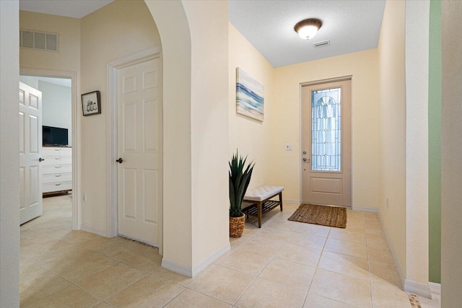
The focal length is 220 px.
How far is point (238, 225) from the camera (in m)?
2.477
